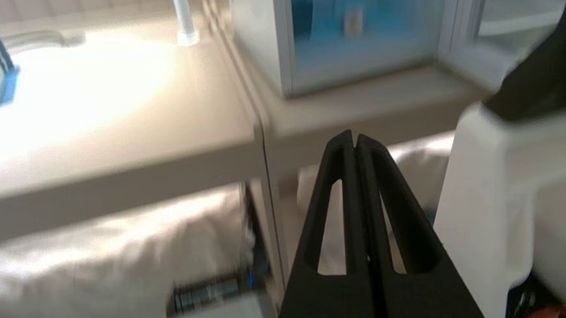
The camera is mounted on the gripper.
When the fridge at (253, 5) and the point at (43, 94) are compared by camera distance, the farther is the point at (43, 94).
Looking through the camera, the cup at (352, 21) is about 0.883 m away.
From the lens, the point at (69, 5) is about 1.182 m away.
